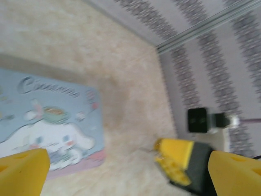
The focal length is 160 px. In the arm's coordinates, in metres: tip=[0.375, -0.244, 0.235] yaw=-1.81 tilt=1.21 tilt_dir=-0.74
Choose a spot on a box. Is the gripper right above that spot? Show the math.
Box: pixel (49, 123)
Going straight down, the gripper lands at: (0, 173)
Gap right in the picture: about 0.012 m
Gap up in the picture: about 0.056 m
Picture right, in the arm's axes = (cos(yaw), sin(yaw)) = (cos(-1.81), sin(-1.81)) = (-0.237, -0.972)
Picture up, in the arm's axes = (-sin(yaw), cos(yaw)) = (0.972, -0.237)
Move = gap right * picture right + gap up * picture up = 0.012 * (-0.237, -0.972) + 0.056 * (0.972, -0.237) = (0.052, -0.025) m
Goal = tip + move = (0.375, -0.244) + (0.052, -0.025) = (0.427, -0.269) m
Length of the move = sqrt(0.052^2 + (-0.025)^2) = 0.058 m
Lined up (within 0.02 m)? 0.058 >= 0.02, so no
